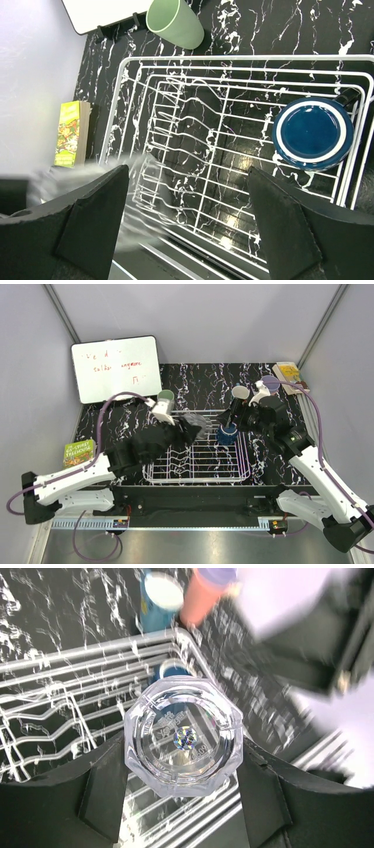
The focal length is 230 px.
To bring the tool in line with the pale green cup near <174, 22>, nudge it left.
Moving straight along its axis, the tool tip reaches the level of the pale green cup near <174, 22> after 33 centimetres.
